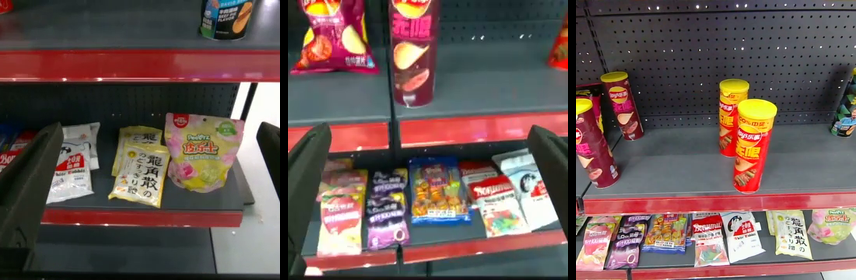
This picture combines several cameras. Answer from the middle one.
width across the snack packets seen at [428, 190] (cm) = 16.1
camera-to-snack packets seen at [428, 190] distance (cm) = 74.8
